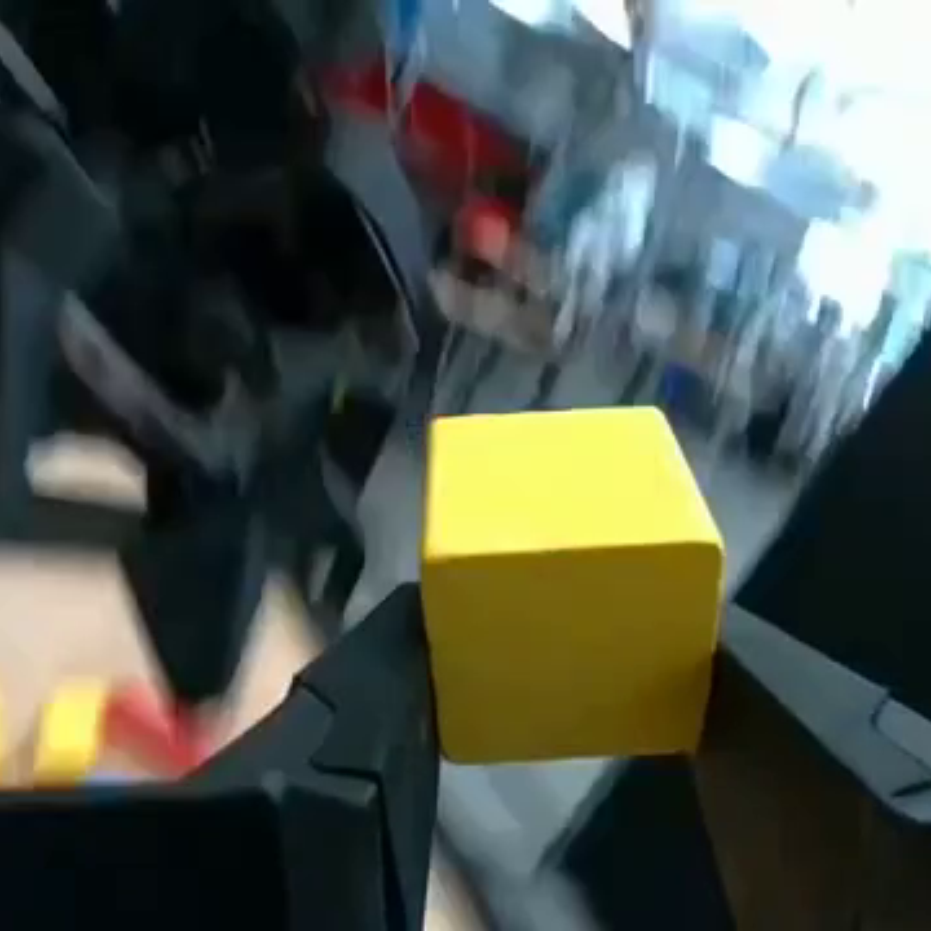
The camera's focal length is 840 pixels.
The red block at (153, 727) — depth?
Somewhere near 526 millimeters.
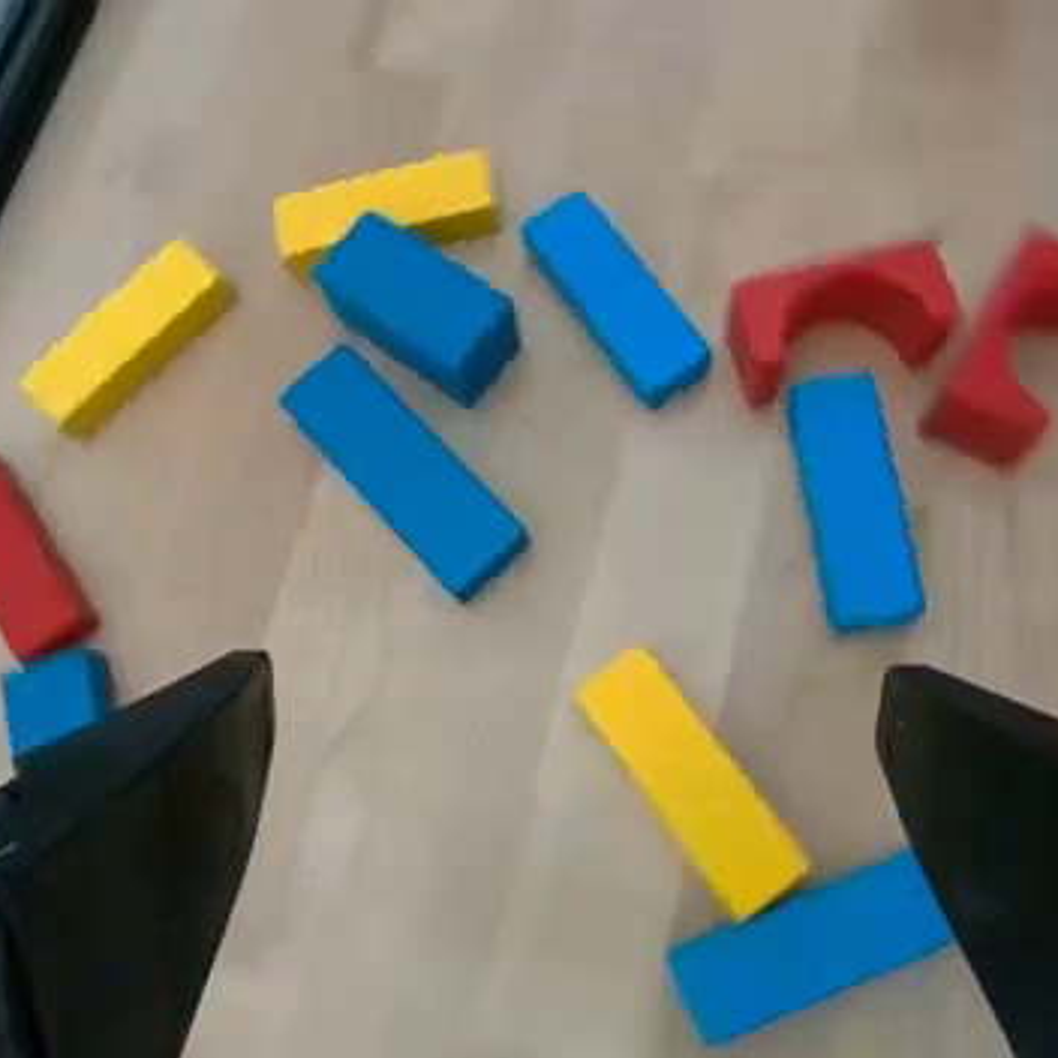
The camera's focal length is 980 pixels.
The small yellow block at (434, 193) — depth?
Somewhere near 331 millimeters.
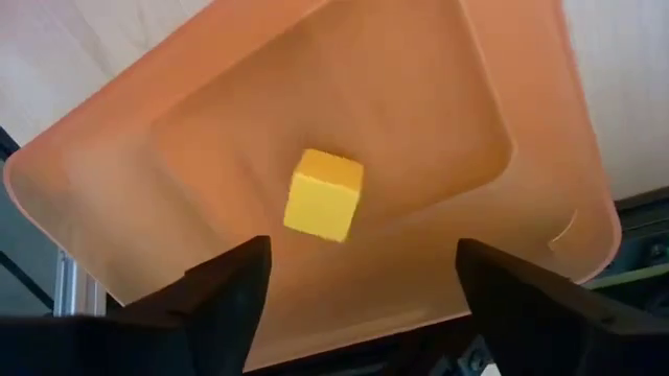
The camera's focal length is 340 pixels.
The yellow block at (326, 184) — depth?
Somewhere near 145 millimeters.
